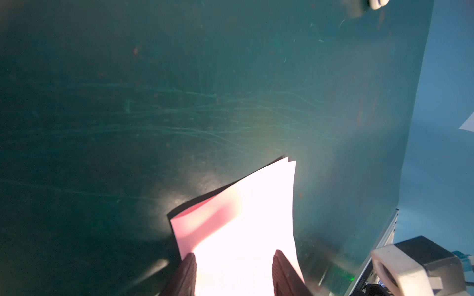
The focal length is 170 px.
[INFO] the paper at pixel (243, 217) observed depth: 11.7 centimetres
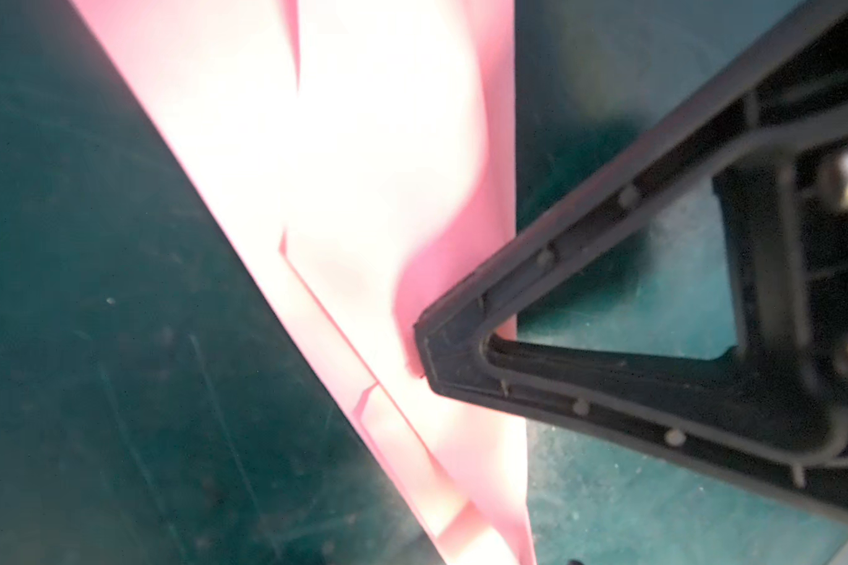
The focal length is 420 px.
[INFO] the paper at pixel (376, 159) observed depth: 8.2 centimetres
